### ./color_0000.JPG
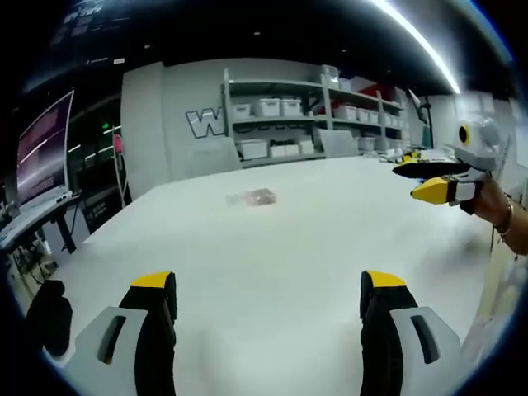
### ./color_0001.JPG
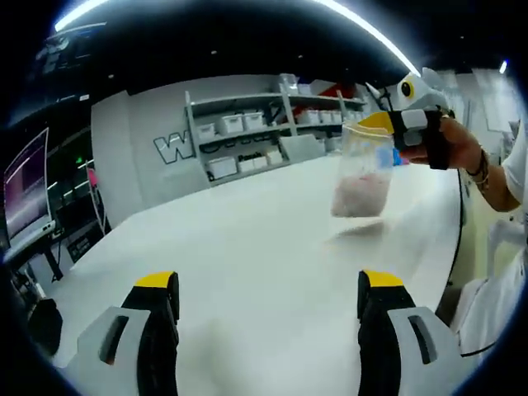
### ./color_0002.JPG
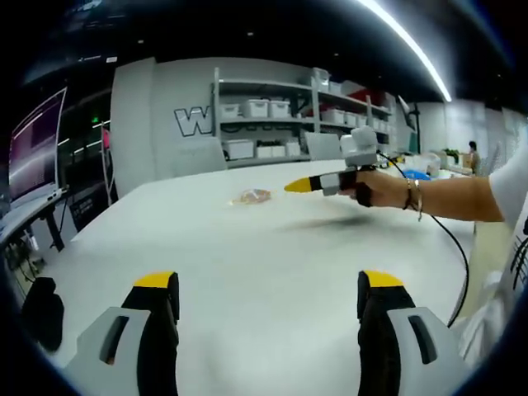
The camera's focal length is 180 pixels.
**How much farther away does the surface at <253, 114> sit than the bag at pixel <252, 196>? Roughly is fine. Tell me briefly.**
About 1.6 metres further away.

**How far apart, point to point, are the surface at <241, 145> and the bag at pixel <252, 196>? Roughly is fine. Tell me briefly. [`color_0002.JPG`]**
They're about 2.0 metres apart.

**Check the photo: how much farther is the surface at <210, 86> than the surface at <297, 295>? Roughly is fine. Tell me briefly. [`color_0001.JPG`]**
Something like 2.3 metres.

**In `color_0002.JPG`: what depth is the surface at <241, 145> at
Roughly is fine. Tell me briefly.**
Close to 2.3 metres.

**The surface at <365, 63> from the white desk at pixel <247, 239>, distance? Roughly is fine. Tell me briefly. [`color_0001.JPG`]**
It's about 4.9 metres.

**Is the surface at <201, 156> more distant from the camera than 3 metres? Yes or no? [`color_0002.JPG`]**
no

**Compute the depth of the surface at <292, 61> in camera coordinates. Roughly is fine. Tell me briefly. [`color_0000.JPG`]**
It's about 2.5 metres away.

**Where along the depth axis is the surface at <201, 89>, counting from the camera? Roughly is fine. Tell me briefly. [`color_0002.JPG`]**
Maybe 2.2 metres.

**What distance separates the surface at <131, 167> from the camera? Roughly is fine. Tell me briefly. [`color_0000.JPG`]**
Roughly 2.0 metres from the viewpoint.

